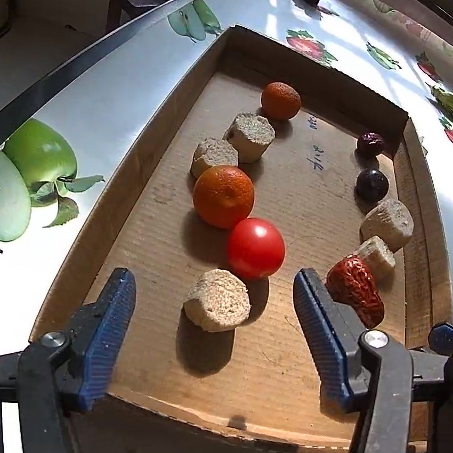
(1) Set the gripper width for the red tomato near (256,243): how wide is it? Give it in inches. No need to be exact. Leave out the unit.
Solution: 1
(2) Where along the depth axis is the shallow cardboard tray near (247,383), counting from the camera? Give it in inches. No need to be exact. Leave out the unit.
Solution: 5
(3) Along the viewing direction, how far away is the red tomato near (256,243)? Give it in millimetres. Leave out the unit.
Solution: 154
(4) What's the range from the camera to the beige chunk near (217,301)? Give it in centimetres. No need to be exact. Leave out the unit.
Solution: 14
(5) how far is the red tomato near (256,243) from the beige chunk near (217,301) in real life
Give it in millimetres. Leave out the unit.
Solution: 34
